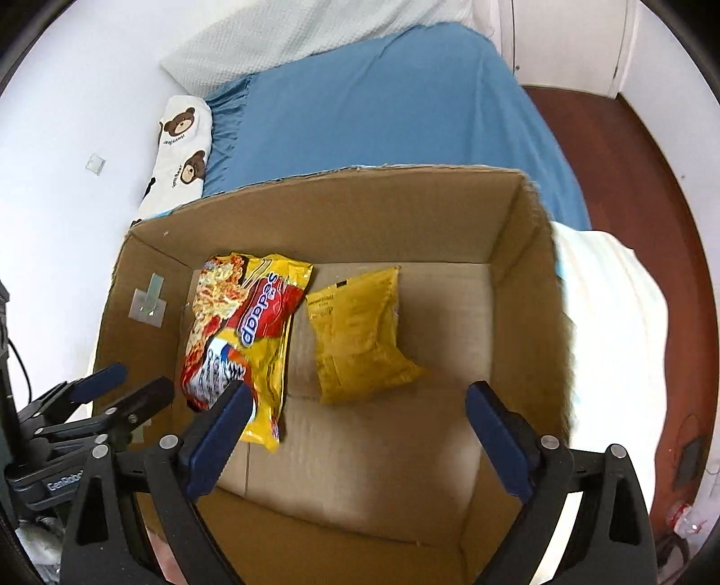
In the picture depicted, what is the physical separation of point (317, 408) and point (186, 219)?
0.185 metres

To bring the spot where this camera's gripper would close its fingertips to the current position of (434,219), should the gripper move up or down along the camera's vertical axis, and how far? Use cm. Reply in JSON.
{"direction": "up", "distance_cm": 9.0}

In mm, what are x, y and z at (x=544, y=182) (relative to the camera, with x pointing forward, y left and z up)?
(478, -418, 281)

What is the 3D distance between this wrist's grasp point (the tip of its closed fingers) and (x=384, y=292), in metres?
0.079

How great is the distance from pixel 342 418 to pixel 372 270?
0.121 m

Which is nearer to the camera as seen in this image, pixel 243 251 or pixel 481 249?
pixel 481 249

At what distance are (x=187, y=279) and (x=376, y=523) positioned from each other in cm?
31.5

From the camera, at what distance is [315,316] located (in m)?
0.208

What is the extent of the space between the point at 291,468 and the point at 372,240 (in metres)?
0.198

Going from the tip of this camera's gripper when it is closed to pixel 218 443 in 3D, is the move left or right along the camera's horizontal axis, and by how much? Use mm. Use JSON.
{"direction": "left", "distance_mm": 48}

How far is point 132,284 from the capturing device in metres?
0.209

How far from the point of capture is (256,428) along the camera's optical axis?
0.199 m

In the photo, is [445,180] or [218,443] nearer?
[218,443]

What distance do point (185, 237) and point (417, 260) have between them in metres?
0.205

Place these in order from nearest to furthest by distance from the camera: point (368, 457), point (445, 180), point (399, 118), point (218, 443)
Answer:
point (218, 443)
point (445, 180)
point (368, 457)
point (399, 118)

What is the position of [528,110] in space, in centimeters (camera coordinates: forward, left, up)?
(52.4, -47.5, 55.0)

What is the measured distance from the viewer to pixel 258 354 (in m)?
0.202

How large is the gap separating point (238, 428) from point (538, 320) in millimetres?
147

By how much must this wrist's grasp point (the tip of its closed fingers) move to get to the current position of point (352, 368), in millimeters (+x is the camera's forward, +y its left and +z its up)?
(53, 6, -5)

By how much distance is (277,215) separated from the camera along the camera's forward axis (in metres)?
0.176

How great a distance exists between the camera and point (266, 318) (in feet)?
0.676

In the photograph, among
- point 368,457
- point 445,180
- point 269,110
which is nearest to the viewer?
point 445,180

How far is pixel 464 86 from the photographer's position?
1.932ft

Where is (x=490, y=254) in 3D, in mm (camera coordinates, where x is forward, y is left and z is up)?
(188, -98, 39)

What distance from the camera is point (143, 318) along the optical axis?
8.82 inches

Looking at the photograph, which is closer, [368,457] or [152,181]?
[368,457]

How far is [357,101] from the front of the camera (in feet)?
2.371
